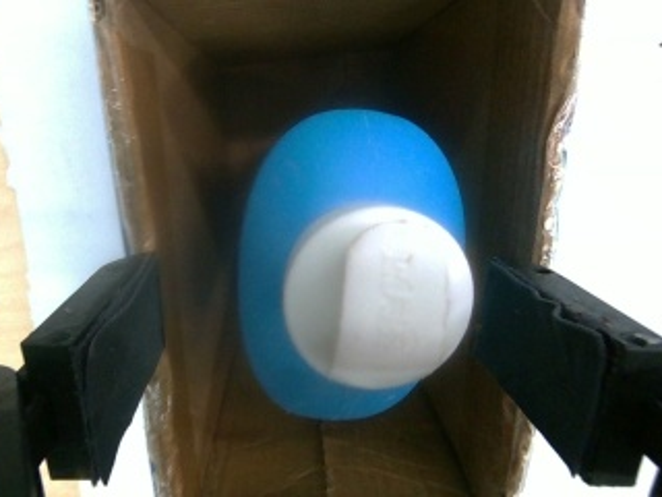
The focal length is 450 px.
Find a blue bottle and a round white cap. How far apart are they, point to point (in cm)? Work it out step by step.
Blue bottle: at (350, 257), depth ≈ 6.7 cm
Round white cap: at (377, 299), depth ≈ 6.8 cm
Difference across the image ≈ 0.8 cm
Depth difference = 6.8 - 6.7 = 0.1 cm
Straight-line distance = √(difference across the image² + depth difference²) = √(0.8² + 0.1²) = 0.8 cm
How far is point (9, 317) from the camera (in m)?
0.309
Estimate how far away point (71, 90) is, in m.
0.260
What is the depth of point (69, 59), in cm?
25.6
